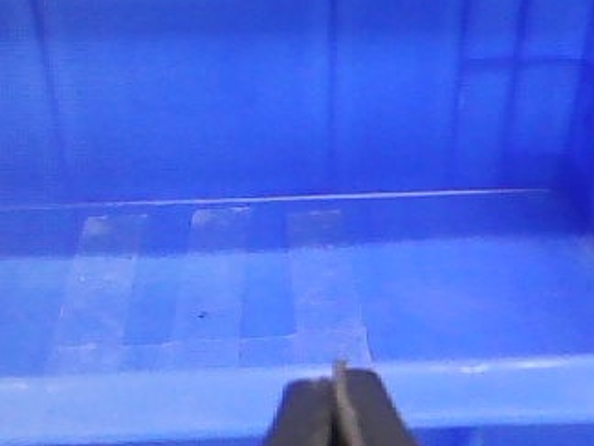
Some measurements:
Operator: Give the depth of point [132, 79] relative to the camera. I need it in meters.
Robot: Approx. 0.440 m.
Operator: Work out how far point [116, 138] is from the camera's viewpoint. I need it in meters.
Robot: Approx. 0.458 m.
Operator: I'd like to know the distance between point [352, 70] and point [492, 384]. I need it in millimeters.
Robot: Approx. 312 mm.
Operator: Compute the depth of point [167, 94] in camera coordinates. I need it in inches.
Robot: Approx. 17.5 in.
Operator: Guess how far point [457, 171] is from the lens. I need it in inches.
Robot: Approx. 18.9 in.
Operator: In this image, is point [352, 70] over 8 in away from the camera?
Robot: Yes.
